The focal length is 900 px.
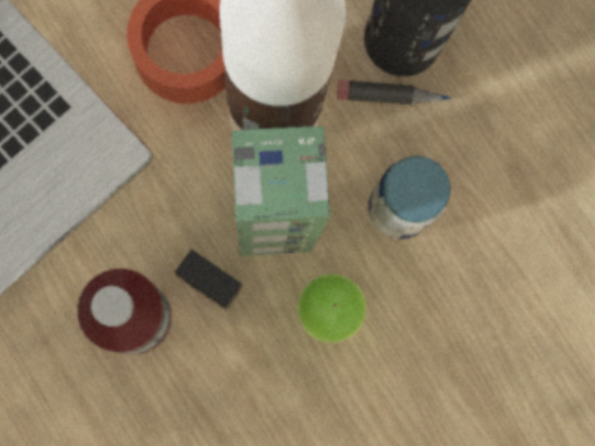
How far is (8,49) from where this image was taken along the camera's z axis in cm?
84.0

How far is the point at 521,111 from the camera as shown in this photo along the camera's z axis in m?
0.869

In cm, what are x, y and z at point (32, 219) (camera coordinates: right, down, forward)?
(-24.2, -0.3, 81.5)

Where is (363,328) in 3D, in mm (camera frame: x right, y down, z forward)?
(61, 97, 827)

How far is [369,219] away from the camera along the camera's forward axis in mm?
844

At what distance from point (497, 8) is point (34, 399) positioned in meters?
0.575

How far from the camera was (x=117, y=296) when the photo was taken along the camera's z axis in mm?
680

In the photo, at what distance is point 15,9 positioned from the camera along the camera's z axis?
2.780 feet

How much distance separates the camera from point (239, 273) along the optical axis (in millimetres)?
829

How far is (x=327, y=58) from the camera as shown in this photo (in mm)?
631

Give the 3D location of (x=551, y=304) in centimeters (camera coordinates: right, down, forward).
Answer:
(23.8, 7.6, 84.0)

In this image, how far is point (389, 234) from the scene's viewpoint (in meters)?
0.823

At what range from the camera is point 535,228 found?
85.1cm
